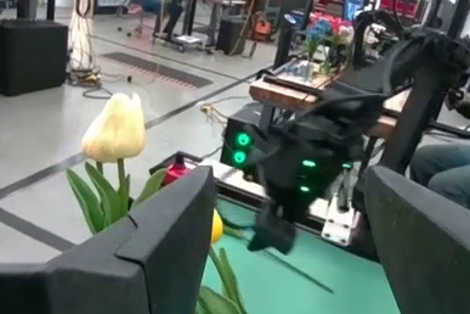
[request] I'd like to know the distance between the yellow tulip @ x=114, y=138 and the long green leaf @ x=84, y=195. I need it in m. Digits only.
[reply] 0.067
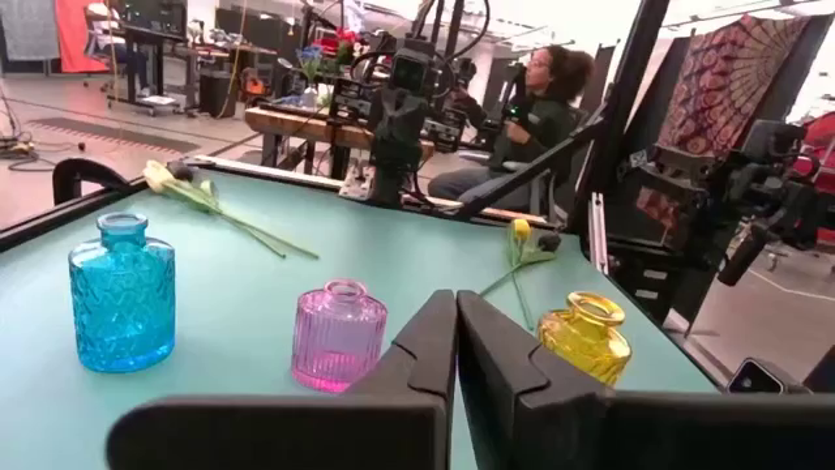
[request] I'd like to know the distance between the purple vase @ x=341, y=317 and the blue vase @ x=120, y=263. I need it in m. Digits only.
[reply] 0.158
